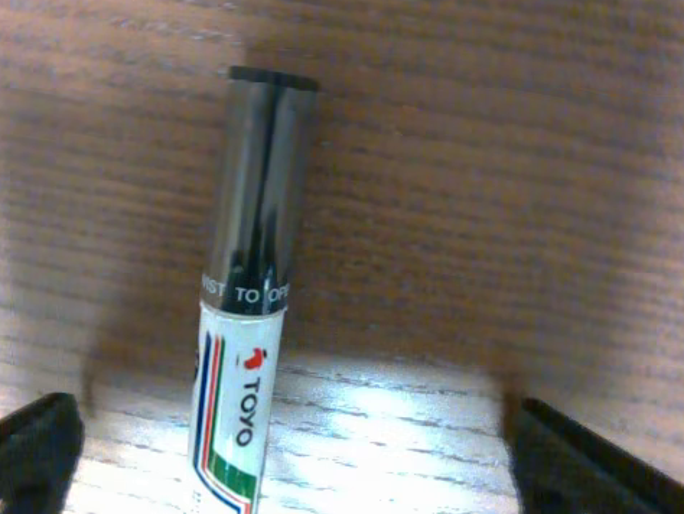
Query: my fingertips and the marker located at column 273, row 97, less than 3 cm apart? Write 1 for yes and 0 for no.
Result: 0
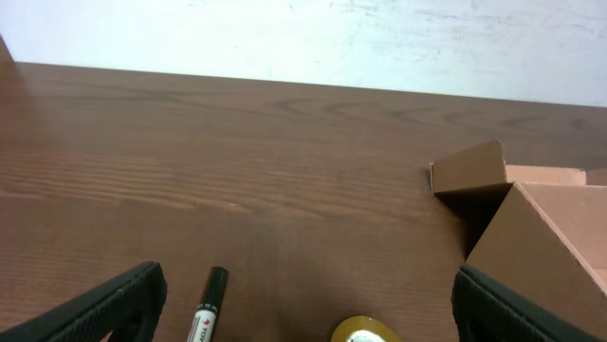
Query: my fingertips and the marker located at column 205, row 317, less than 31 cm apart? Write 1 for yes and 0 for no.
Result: 1
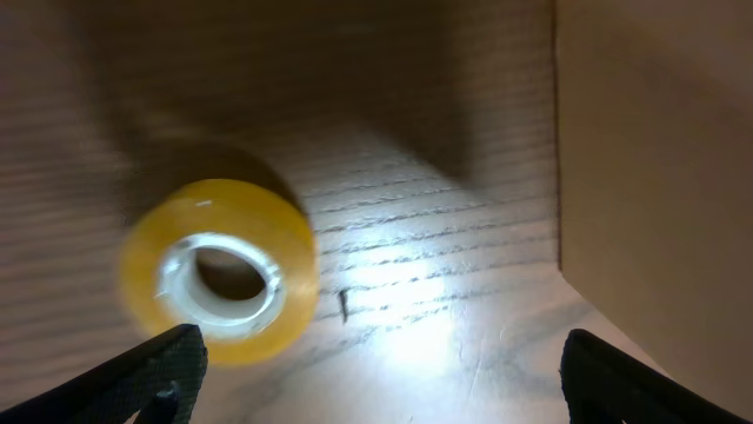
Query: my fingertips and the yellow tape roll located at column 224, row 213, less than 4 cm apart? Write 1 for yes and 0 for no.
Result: 0
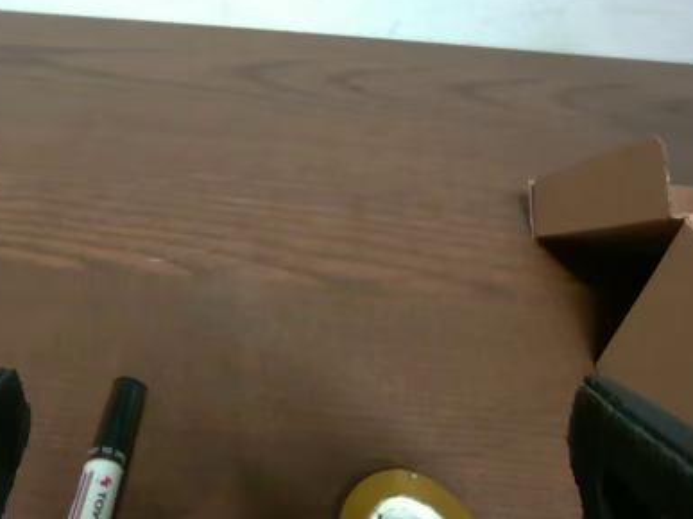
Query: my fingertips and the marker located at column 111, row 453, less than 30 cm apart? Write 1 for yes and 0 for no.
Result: 1
